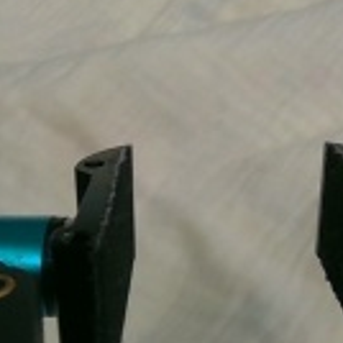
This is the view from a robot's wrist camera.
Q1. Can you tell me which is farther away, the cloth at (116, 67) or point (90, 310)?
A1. The cloth at (116, 67).

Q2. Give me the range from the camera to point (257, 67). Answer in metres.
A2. 0.237 m.

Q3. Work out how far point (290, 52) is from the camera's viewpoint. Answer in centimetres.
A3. 24.0 cm.

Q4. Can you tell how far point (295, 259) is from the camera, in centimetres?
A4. 19.1 cm.

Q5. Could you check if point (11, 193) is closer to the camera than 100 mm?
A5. No.

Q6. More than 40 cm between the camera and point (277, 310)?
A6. No.

